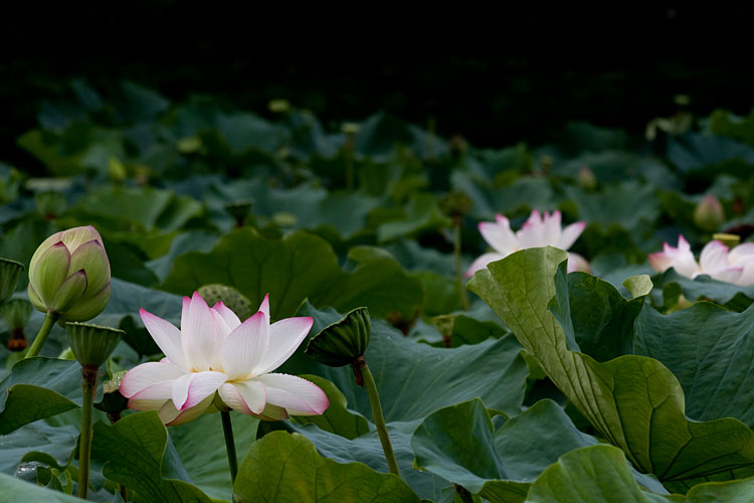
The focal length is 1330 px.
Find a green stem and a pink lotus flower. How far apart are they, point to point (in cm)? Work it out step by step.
Green stem: at (86, 429), depth ≈ 128.6 cm
Pink lotus flower: at (222, 364), depth ≈ 132.0 cm
Offset in the image plane ≈ 14.1 cm
Depth offset = 132.0 − 128.6 = 3.4 cm
Distance = √(offset in the image plane² + depth offset²) = √(14.1² + 3.4²) = 14.5 cm
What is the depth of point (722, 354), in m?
1.514
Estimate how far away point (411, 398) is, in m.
1.692
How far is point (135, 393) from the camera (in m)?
1.301
